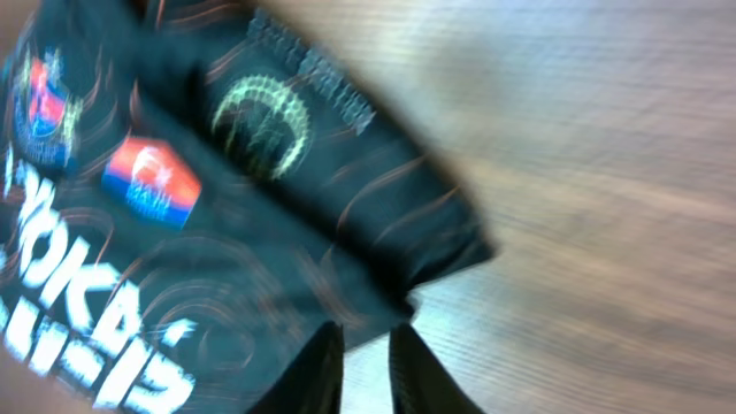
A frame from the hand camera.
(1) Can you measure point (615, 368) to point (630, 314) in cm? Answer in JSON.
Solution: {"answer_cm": 3}
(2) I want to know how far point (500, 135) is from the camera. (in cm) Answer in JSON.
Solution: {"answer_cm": 16}
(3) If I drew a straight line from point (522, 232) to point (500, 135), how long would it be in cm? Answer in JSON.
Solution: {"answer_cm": 4}
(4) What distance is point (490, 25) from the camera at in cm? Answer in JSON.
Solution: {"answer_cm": 14}
